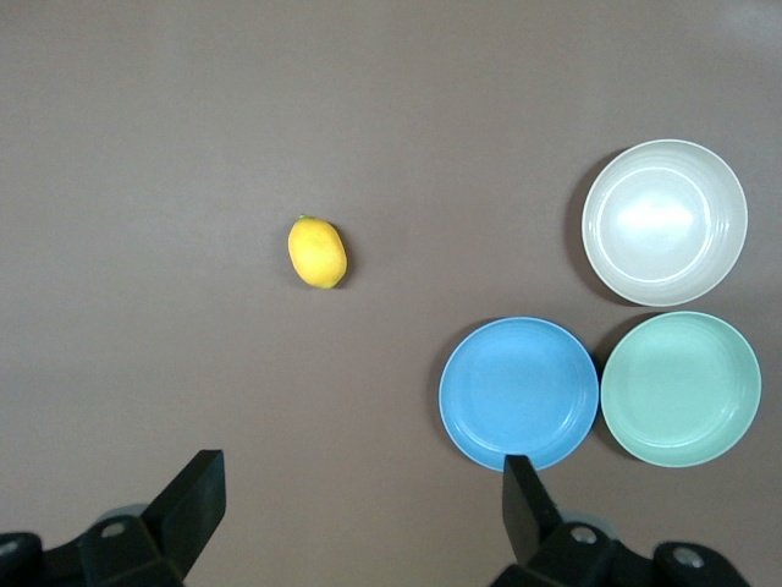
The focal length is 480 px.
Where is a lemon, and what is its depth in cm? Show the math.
Pixel: (315, 250)
Opposite edges: (317, 219), (317, 286)
Size in the image = 286 - 219 = 67 px
Real size ≈ 7.8 cm
Distance = focal length · real size / size in the image = 480 · 7.8 / 67 = 55.9 cm
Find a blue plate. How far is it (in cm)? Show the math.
Pixel: (519, 391)
Opposite edges: (440, 393), (598, 393)
Size in the image = 598 - 440 = 158 px
Real size ≈ 19.5 cm
Distance = focal length · real size / size in the image = 480 · 19.5 / 158 = 59.2 cm
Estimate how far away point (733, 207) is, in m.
0.562
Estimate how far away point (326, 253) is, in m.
0.537
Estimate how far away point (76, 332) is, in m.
0.607
